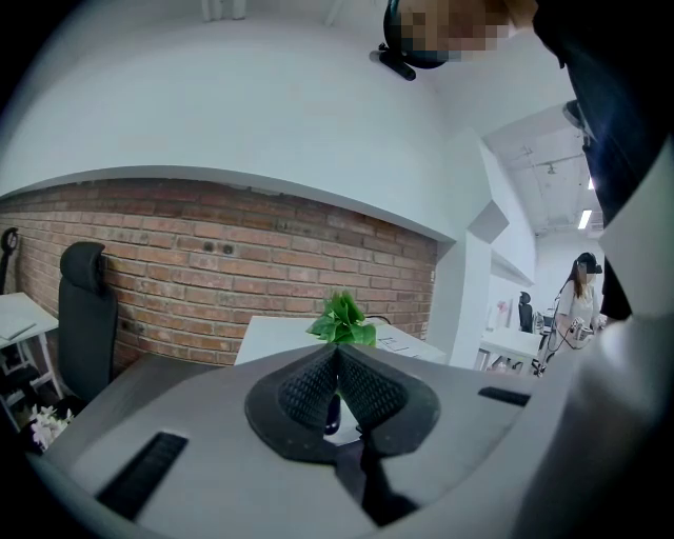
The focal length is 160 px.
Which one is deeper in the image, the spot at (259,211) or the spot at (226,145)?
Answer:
The spot at (259,211), I'd say.
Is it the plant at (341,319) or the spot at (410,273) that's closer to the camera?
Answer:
The plant at (341,319) is closer to the camera.
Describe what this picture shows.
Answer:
Dark gripper jaws point toward a green plant and a white table in front of a brick wall, with an office chair on the left and a person wearing a headset in the background on the right.
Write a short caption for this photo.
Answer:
A gripper's view of a bright white room with a brick wall and a leafy plant.
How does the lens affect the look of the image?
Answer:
The wide-angle lens bends straight lines into curves and leaves the corners dark.
